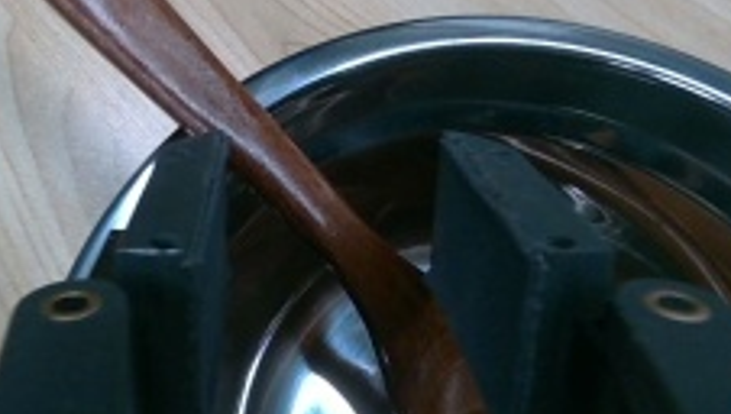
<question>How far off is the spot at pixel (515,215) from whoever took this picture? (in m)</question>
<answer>0.082 m.</answer>
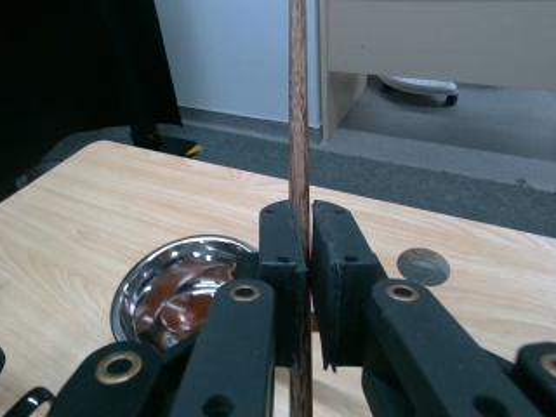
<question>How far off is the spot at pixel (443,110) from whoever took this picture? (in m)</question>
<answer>1.792 m.</answer>
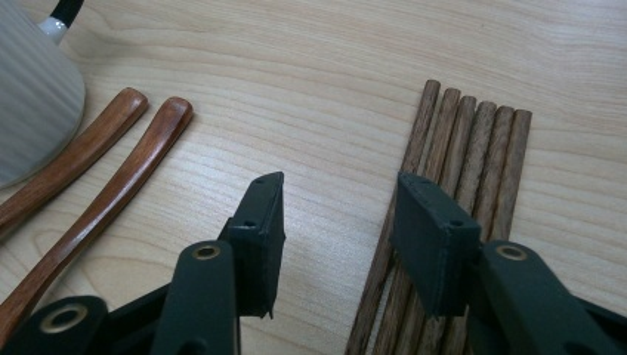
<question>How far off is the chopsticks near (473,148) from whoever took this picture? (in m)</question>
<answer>0.128 m.</answer>
